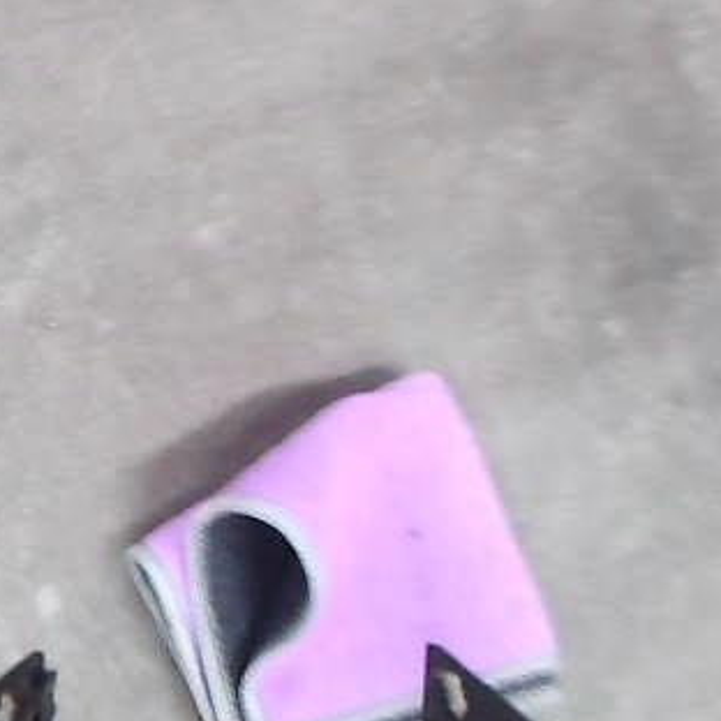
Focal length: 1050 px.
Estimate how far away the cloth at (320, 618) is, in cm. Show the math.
Real size ~ 12.6 cm
Edges: (189, 690), (506, 518)
Size in the image = sqrt((506 - 189)**2 + (690 - 518)**2) = 361 px
Distance = focal length * real size / size in the image = 1050 * 12.6 / 361 = 36.6 cm
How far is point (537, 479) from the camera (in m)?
0.409
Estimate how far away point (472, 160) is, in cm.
43.2
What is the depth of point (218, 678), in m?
0.338
